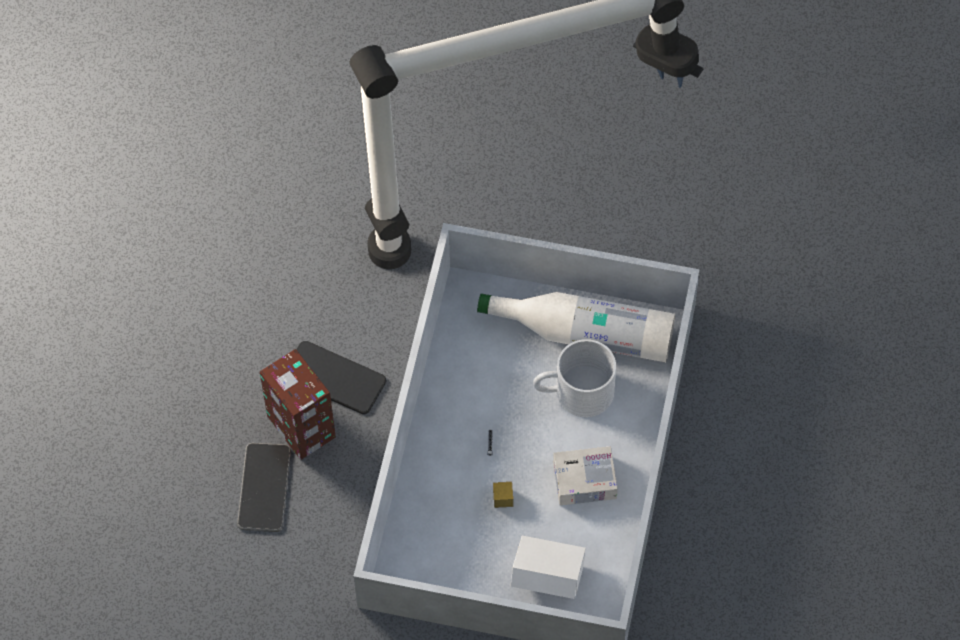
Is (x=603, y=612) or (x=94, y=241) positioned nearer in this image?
(x=603, y=612)

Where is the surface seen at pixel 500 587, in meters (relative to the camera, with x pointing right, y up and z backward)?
(0.030, -0.397, -4.243)

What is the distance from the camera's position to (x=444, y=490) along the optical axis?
4.318 m

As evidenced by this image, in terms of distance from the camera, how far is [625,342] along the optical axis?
14.325ft

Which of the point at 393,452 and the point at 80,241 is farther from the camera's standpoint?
the point at 80,241

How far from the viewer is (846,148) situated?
4.595 metres

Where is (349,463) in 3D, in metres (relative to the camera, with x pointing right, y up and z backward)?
(-0.198, -0.218, -4.344)

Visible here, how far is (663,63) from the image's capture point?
171.00 inches

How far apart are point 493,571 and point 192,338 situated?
0.612m

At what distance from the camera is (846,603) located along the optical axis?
4.229m

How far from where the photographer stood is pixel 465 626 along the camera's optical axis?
4208mm

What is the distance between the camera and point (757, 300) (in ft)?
14.657

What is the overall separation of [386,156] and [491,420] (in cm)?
45.0

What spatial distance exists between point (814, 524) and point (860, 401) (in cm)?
22.1

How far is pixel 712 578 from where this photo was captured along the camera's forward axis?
167.31 inches

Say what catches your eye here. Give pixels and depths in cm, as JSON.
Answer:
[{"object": "phone", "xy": [344, 377], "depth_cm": 440.3}, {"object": "mug", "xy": [583, 378], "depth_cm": 439.9}]

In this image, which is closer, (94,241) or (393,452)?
(393,452)

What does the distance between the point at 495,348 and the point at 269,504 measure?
43.2 cm
